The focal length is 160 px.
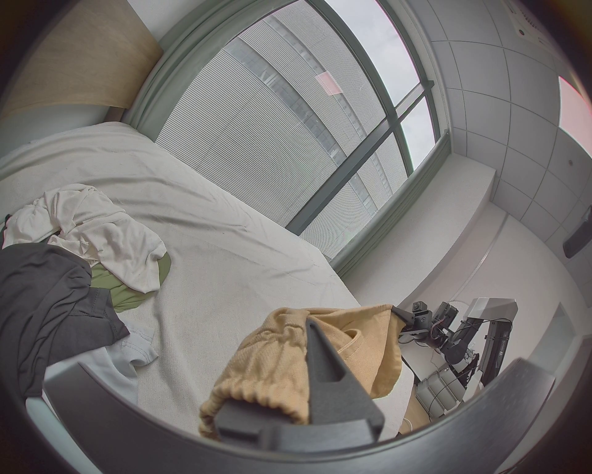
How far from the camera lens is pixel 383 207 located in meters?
1.777

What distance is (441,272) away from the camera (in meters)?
1.776

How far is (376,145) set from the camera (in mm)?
1301

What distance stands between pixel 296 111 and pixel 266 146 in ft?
1.147

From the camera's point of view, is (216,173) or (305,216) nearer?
(216,173)

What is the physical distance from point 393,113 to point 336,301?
74.55 inches

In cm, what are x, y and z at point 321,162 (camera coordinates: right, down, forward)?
(22.9, -67.4, 135.0)

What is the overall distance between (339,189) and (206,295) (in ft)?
4.572

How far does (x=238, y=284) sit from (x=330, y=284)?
72.0cm

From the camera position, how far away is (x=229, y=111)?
0.840m

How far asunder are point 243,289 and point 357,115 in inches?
64.75

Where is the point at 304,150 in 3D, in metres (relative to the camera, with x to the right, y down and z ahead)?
(0.073, -0.722, 1.224)

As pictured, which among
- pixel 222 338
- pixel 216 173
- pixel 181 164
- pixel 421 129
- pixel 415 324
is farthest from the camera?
pixel 421 129

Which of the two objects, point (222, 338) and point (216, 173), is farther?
point (216, 173)

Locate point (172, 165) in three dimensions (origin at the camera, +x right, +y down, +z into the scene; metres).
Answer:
(-0.630, -0.369, 0.652)

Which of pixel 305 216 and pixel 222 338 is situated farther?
pixel 305 216

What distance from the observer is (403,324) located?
0.298 m

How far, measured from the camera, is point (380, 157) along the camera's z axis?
58.26 inches

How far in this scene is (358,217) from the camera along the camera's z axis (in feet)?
5.903

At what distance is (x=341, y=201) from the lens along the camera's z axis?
1.578 meters

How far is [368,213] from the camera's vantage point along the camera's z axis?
5.998 feet

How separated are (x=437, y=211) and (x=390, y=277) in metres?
1.084

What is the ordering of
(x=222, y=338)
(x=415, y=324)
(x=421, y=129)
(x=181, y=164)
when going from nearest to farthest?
1. (x=222, y=338)
2. (x=415, y=324)
3. (x=181, y=164)
4. (x=421, y=129)
